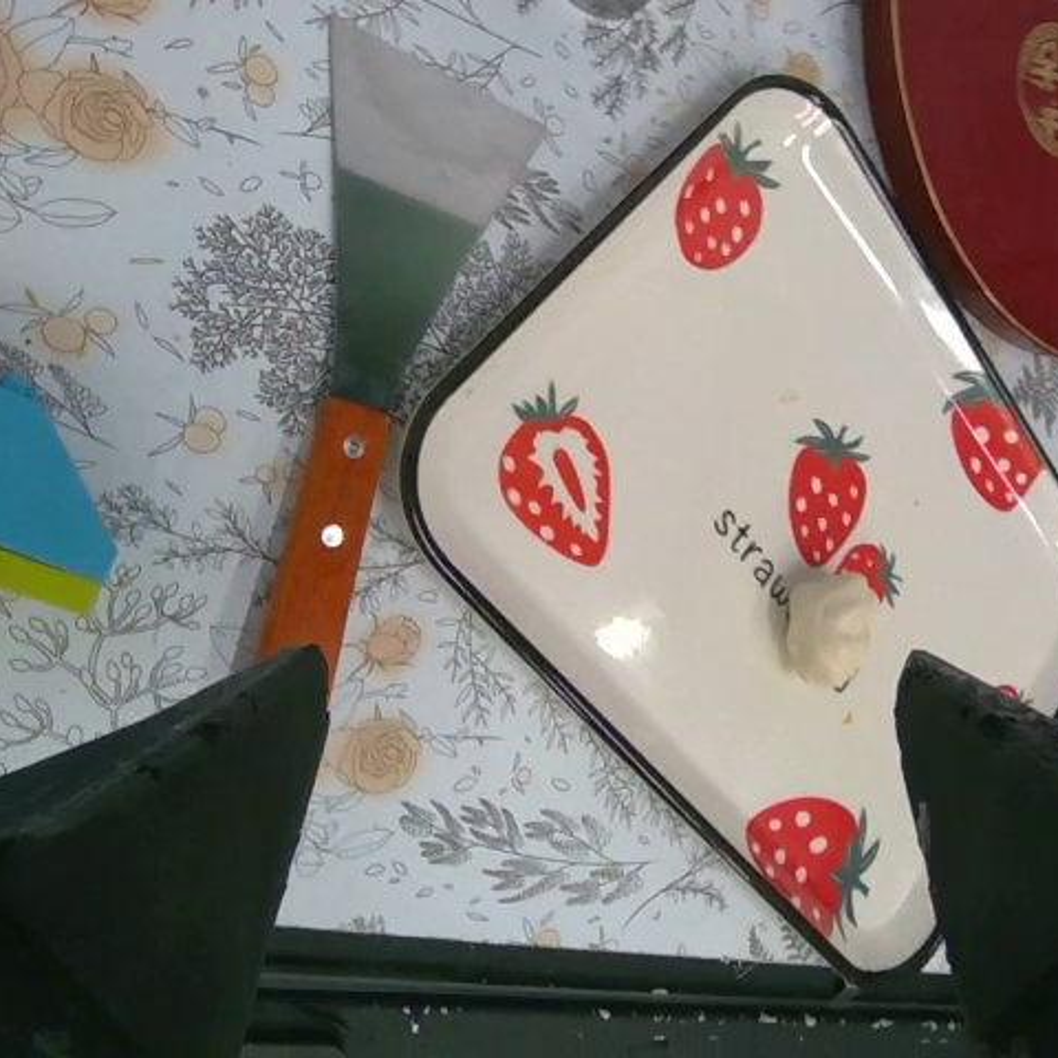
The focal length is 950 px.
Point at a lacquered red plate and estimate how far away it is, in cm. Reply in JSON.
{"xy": [1056, 104], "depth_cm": 50.2}
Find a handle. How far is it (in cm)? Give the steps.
Location: (318, 571)
Endpoints: (289, 530), (361, 547)
Size in pixels = √((361 - 289)² + (547 - 530)²) = 74 px
True size ≈ 2.3 cm
Depth = focal length × true size / size in pixels = 950 × 2.3 / 74 = 29.5 cm
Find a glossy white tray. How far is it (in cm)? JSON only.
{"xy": [739, 329], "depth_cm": 40.0}
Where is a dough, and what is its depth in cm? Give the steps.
Location: (829, 605)
Endpoints: (829, 686), (835, 576)
Size in pixels = √((835 - 829)² + (686 - 576)²) = 110 px
True size ≈ 4.6 cm
Depth = focal length × true size / size in pixels = 950 × 4.6 / 110 = 39.7 cm
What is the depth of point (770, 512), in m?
0.41
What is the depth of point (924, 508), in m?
0.46
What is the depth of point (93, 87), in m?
0.28
